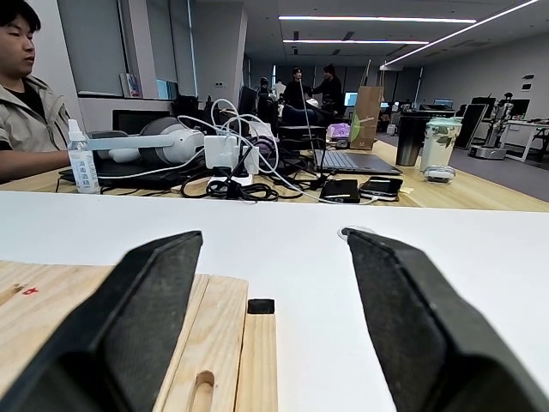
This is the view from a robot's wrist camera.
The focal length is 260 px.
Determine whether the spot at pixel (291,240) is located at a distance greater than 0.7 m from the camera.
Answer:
No.
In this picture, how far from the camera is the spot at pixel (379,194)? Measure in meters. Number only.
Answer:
0.548
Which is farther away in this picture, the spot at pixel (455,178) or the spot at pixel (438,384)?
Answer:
spot at pixel (455,178)
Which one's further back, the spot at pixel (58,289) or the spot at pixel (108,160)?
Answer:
spot at pixel (108,160)
